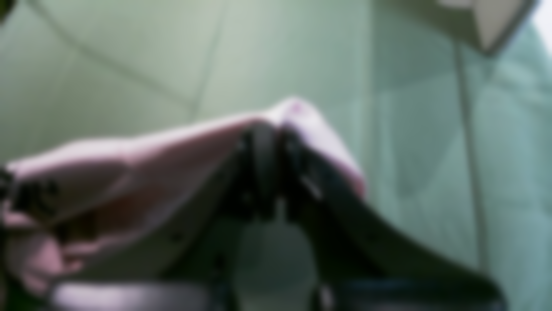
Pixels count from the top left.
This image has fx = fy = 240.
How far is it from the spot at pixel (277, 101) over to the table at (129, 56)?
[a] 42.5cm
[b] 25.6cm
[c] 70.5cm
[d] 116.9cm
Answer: b
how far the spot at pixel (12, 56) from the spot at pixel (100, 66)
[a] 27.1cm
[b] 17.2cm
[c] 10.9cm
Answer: b
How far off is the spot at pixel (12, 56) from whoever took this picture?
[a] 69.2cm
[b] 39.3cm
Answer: b
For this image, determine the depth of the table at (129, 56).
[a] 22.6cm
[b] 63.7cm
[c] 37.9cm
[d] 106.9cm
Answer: c
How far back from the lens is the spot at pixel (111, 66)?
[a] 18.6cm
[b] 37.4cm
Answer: b
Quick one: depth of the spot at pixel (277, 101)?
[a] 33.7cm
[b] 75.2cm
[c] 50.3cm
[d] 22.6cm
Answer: a
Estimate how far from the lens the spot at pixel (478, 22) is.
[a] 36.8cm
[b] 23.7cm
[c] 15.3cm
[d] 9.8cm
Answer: a
